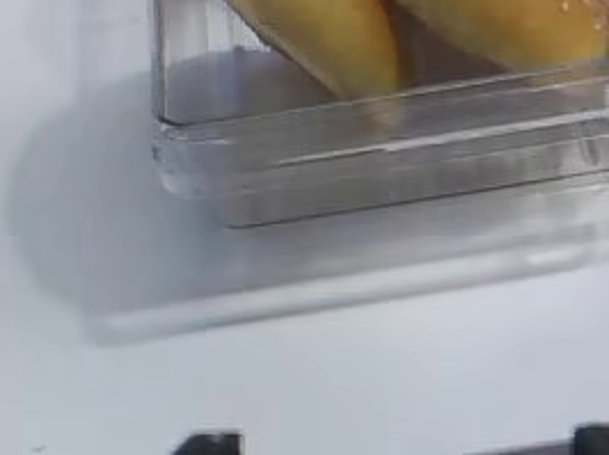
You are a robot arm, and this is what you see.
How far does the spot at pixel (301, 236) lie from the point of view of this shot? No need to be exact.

around 33 centimetres

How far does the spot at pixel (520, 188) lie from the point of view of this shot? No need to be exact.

around 33 centimetres

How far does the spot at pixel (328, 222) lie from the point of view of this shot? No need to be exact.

around 33 centimetres

